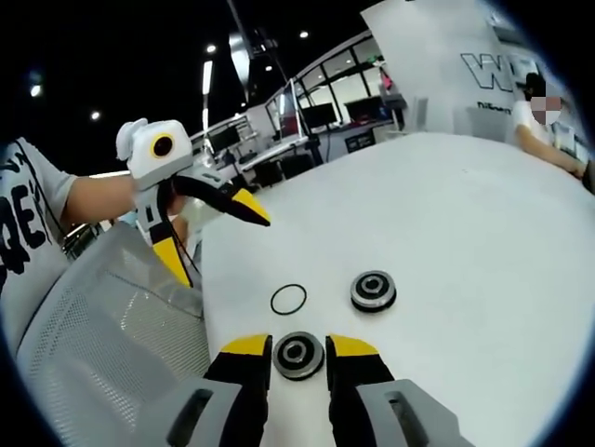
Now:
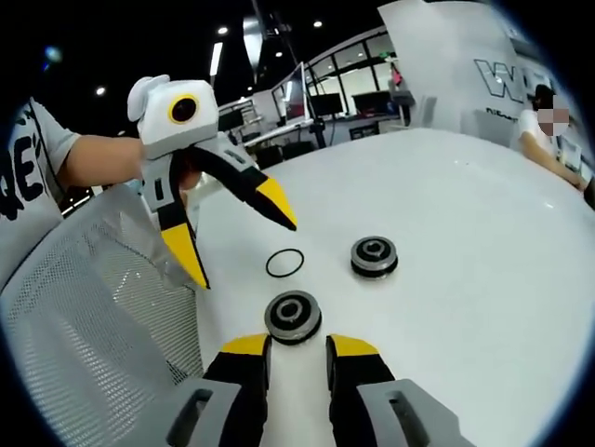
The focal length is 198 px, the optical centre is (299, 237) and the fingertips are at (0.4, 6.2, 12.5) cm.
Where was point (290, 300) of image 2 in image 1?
[295, 342]
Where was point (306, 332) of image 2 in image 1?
[310, 371]
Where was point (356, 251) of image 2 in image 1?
[355, 288]
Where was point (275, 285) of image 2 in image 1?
[280, 321]
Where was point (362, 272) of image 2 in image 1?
[361, 308]
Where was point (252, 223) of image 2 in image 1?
[254, 255]
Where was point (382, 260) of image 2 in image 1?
[381, 296]
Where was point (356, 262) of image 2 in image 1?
[356, 300]
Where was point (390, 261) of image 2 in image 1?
[388, 296]
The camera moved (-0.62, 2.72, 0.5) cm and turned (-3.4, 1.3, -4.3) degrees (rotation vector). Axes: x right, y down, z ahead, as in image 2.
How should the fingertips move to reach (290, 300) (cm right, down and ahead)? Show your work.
Same point in image 1: (295, 342)
Lens distortion: too large to triangulate
Depth by eye: about 14.2 cm
Right of the camera = (x - centre x) * depth / focal length = (290 - 299) * 14.2 / 198 = -0.6 cm
Down from the camera = (y - centre y) * depth / focal length = (300 - 237) * 14.2 / 198 = 4.5 cm
From the fingertips = (right, down, depth) - fingertips = (-0.6, 4.5, 14.2) - (0.4, 6.2, 12.5) = (-1.0, -1.7, 1.7) cm
Is that point where the fingertips would close? no
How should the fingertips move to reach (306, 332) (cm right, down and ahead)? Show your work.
Same point in image 1: (310, 371)
Lens distortion: too large to triangulate
Depth by eye: about 12.2 cm
Right of the camera: about 0.5 cm
Down from the camera: about 6.4 cm
From the fingertips = (right, down, depth) - fingertips = (0.5, 6.4, 12.2) - (0.4, 6.2, 12.5) = (0.1, 0.2, -0.3) cm
Is that point where the fingertips would close? yes
